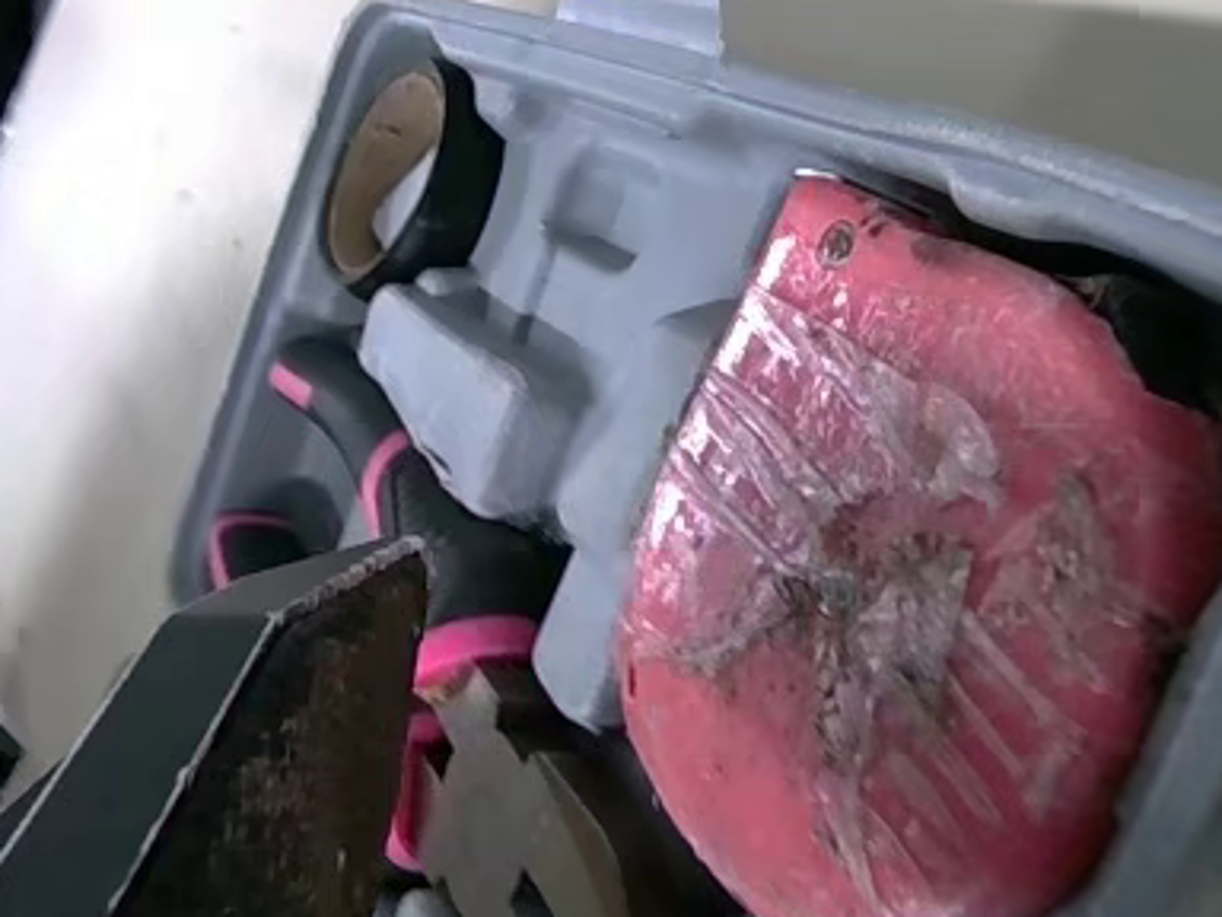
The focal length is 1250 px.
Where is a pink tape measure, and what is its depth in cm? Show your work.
Position in the image: (927, 663)
Edges: (760, 915), (1056, 280)
Apparent span = sqrt((1056 - 760)**2 + (915 - 280)**2) = 701 px
Physical span ~ 5.4 cm
Distance = focal length * physical span / apparent span = 1250 * 5.4 / 701 = 9.6 cm
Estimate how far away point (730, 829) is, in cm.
10.3
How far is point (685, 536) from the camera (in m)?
0.11
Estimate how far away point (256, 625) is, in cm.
7.1
